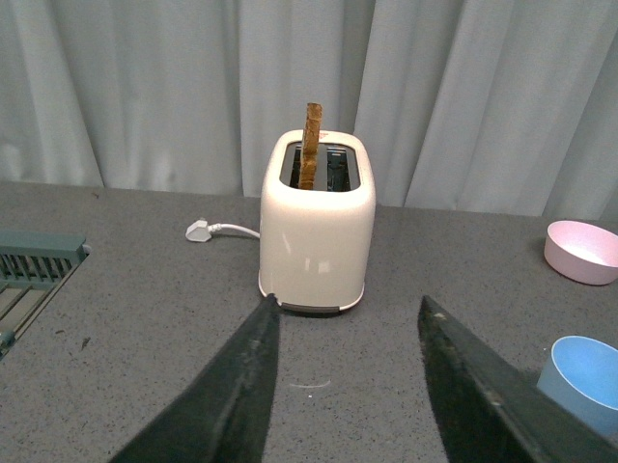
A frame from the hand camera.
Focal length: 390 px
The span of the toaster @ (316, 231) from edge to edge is 12 centimetres.
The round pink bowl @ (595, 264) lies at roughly 54 centimetres from the camera.
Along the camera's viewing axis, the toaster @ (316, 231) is 41 centimetres out.
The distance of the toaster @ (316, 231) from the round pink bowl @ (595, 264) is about 42 centimetres.
